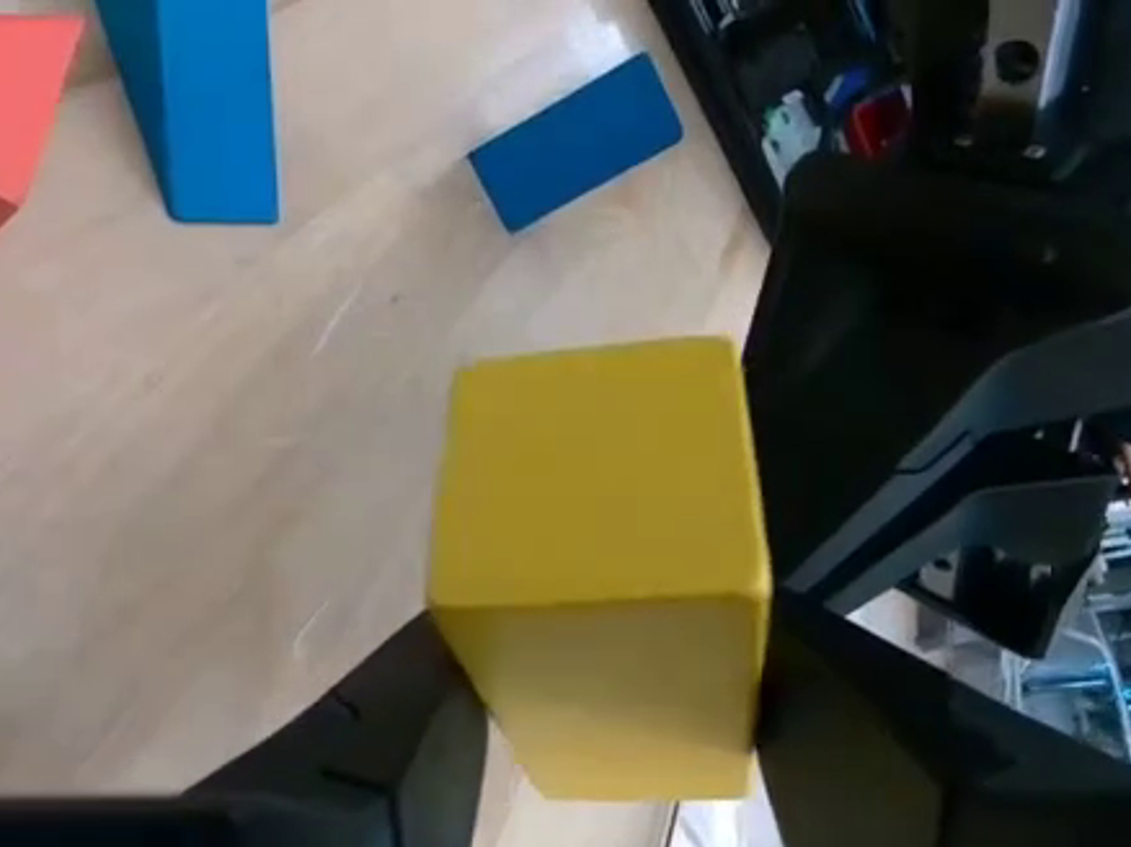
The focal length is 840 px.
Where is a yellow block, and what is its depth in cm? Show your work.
Pixel: (597, 577)
Edges: (432, 569), (768, 569)
Apparent size = 768 − 432 = 336 px
True size ≈ 3.0 cm
Depth = focal length × true size ÷ apparent size = 840 × 3.0 ÷ 336 = 7.5 cm
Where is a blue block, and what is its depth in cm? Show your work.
Pixel: (608, 127)
Edges: (490, 194), (664, 94)
Apparent size = √((664 − 490)² + (194 − 94)²) = 201 px
True size ≈ 6.3 cm
Depth = focal length × true size ÷ apparent size = 840 × 6.3 ÷ 201 = 26.3 cm
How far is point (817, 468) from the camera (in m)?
0.12
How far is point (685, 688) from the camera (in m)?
0.09
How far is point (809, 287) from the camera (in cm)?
13.2
